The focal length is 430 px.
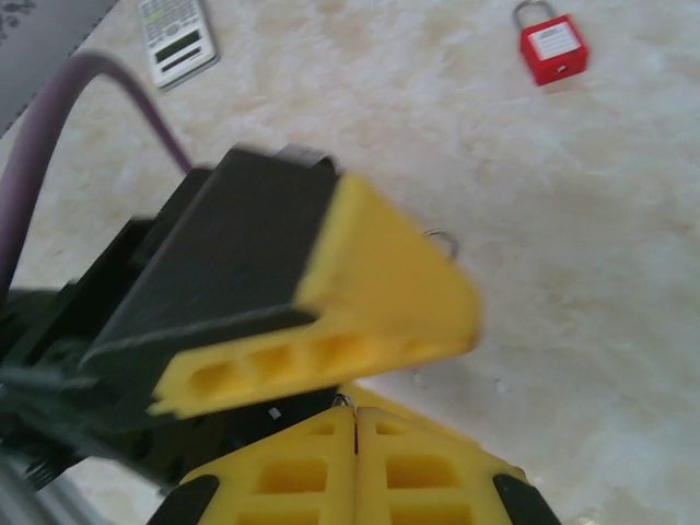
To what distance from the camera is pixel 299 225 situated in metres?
0.078

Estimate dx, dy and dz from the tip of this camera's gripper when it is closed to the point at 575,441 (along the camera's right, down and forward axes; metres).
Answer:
(0.127, 0.063, 0.148)

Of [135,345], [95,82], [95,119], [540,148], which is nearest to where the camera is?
[135,345]

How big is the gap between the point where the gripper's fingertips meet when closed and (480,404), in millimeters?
195

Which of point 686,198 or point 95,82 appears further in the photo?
point 95,82

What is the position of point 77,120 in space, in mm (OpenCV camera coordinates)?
(-331, -177, 517)

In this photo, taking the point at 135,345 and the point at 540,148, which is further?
the point at 540,148

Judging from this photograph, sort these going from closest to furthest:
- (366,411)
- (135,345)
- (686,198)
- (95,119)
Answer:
(135,345), (366,411), (686,198), (95,119)

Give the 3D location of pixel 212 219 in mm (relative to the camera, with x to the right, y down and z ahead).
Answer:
(-27, -9, 83)

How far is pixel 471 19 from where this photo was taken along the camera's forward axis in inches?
15.40

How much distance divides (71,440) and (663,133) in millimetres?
369

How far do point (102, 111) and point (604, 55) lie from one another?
0.525 metres

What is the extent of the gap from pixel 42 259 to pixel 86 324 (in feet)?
1.427

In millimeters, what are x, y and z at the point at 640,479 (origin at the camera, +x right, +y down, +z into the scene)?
(154, 113, 226)

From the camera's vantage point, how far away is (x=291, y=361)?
0.260ft

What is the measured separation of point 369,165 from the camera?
0.360 m

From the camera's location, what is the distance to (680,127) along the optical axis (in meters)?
0.295

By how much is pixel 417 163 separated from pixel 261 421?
257mm

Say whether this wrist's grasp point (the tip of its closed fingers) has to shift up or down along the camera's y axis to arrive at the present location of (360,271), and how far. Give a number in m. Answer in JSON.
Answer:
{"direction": "up", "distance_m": 0.035}

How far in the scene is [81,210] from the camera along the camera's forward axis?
1.467ft

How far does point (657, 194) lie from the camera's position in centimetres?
28.2

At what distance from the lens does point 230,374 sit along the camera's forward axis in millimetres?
81

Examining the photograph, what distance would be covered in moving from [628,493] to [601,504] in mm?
15

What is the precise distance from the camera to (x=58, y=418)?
8.0 cm

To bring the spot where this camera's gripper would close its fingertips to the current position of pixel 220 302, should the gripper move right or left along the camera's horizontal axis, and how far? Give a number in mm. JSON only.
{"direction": "left", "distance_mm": 21}

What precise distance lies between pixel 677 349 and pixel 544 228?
0.105 meters

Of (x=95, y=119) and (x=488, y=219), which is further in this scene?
(x=95, y=119)
